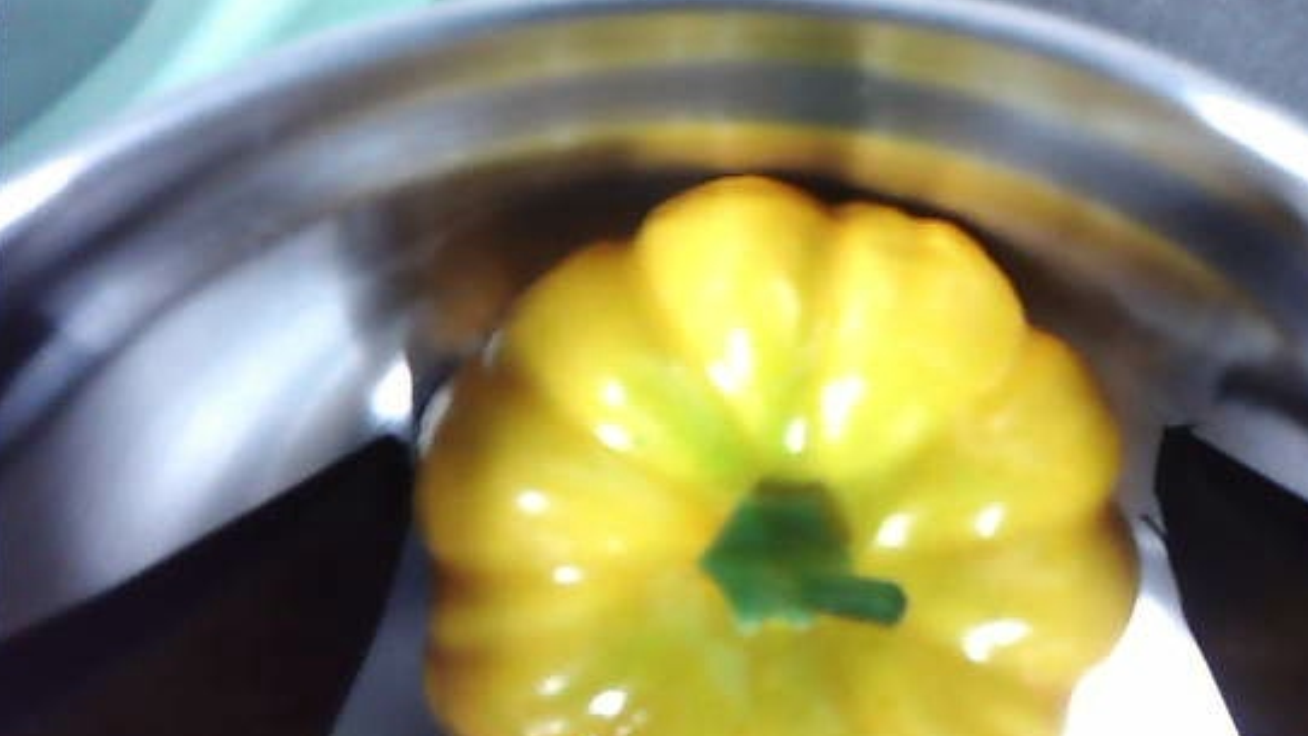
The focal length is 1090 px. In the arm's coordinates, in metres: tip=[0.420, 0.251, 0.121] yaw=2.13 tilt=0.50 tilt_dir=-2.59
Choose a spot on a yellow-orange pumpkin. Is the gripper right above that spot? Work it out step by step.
Yellow-orange pumpkin: at (775, 479)
Spot straight below the gripper: (790, 470)
Error right in the image ≈ -0.002 m
Error up in the image ≈ 0.001 m
Image right, in the arm's axes = (cos(yaw), sin(yaw)) = (cos(2.13), sin(2.13)) = (-0.531, 0.848)
Image up, in the arm's axes = (-sin(yaw), cos(yaw)) = (-0.848, -0.531)
Move = error right × image right + error up × image up = -0.002 × (-0.531, 0.848) + 0.001 × (-0.848, -0.531) = (0.000, -0.002) m
Target = tip + move = (0.420, 0.251) + (0.000, -0.002) = (0.420, 0.249) m
Length of the move = √(0.000² + (-0.002)²) = 0.002 m
Lined up (within 0.02 m)? 0.002 < 0.02, so yes
